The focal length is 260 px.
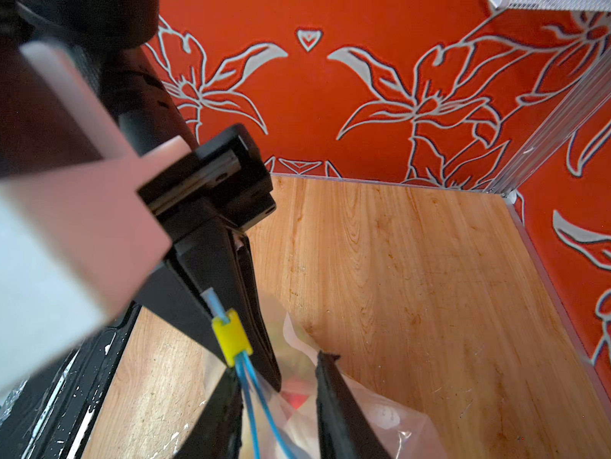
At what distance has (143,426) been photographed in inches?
13.33

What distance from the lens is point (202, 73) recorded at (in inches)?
19.22

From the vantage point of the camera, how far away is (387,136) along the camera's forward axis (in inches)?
23.07

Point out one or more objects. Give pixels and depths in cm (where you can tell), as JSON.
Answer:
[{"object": "bag", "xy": [390, 417]}, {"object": "zipper", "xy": [246, 381], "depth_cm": 8.7}]

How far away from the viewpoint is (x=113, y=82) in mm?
116

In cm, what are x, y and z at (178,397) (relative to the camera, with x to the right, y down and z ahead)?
(-18.5, 22.7, 36.1)

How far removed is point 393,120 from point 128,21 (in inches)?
21.32

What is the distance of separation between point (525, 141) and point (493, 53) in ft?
0.718

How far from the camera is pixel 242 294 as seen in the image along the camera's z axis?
0.362 ft

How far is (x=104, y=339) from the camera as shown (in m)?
0.389

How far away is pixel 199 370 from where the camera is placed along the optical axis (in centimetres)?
38.2

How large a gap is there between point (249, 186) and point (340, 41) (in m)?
0.429

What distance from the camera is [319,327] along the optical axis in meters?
0.435

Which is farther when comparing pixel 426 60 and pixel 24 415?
pixel 426 60

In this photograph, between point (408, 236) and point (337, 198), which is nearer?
point (408, 236)

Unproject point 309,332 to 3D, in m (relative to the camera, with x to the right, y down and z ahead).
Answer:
(0.004, 0.158, 0.430)

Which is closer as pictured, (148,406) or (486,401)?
(148,406)

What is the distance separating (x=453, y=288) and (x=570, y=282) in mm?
202
